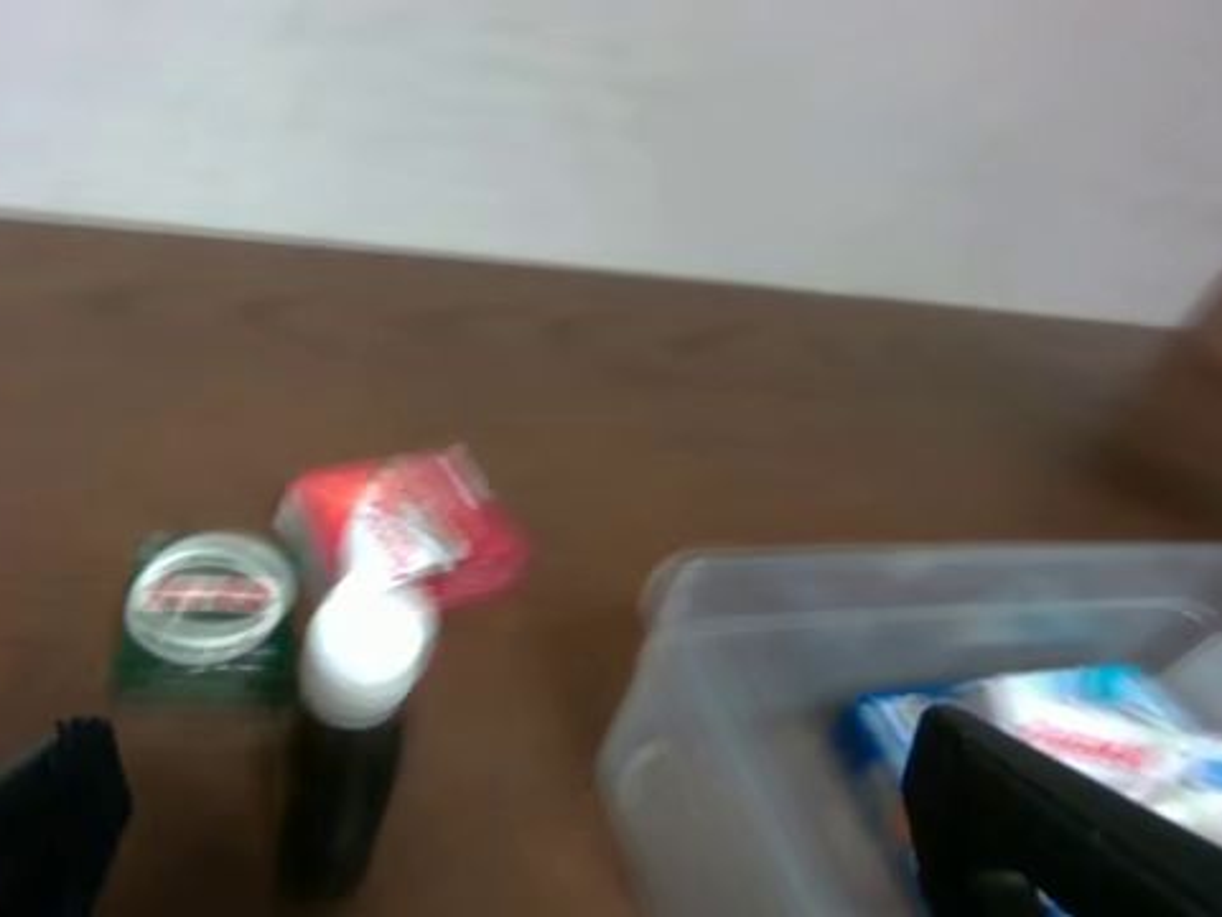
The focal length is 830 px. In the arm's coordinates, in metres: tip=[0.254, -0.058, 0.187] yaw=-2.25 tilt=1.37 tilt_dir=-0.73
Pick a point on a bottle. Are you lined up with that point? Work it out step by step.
Bottle: at (367, 645)
Spot straight below the gripper: below the picture
Gap right in the picture ~ -0.011 m
Gap up in the picture ~ 0.079 m
Picture right, in the arm's axes = (cos(yaw), sin(yaw)) = (cos(-2.25), sin(-2.25)) = (-0.628, -0.778)
Picture up, in the arm's axes = (-sin(yaw), cos(yaw)) = (0.778, -0.628)
Move = gap right * picture right + gap up * picture up = -0.011 * (-0.628, -0.778) + 0.079 * (0.778, -0.628) = (0.068, -0.041) m
Target = tip + move = (0.254, -0.058) + (0.068, -0.041) = (0.322, -0.099) m
Distance to move = sqrt(0.068**2 + (-0.041)**2) = 0.079 m
Lined up (within 0.02 m)? 0.079 >= 0.02, so no
